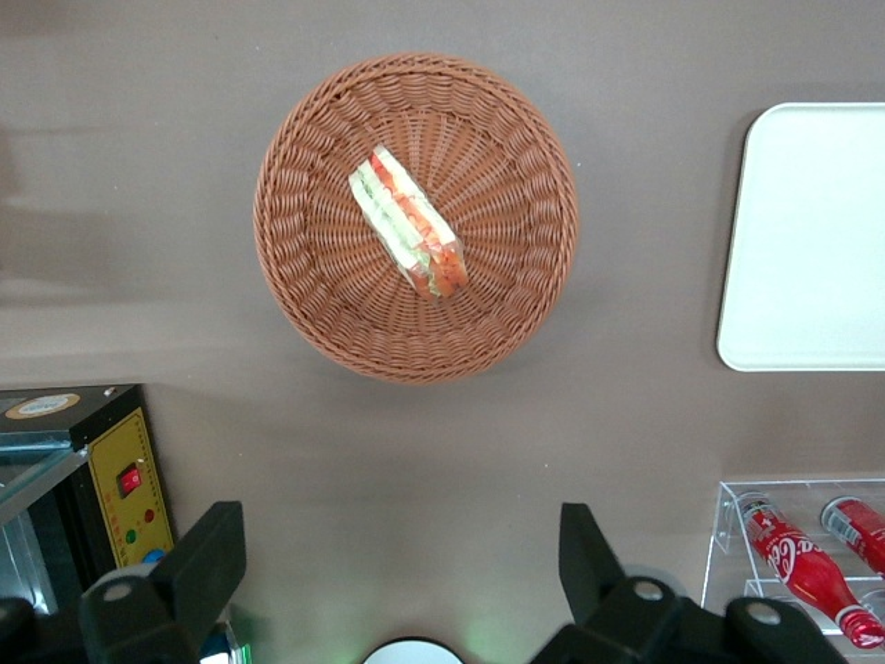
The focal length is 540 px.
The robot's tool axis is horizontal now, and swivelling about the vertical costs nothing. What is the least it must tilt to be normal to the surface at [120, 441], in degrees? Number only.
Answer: 0
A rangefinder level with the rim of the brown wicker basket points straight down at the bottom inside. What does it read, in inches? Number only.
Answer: 1.8
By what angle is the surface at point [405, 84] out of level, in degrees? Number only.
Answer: 54
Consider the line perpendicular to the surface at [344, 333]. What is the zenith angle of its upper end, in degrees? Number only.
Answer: 60
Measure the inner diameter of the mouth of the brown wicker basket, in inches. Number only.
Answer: 10.9
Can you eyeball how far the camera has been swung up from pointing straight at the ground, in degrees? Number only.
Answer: 15
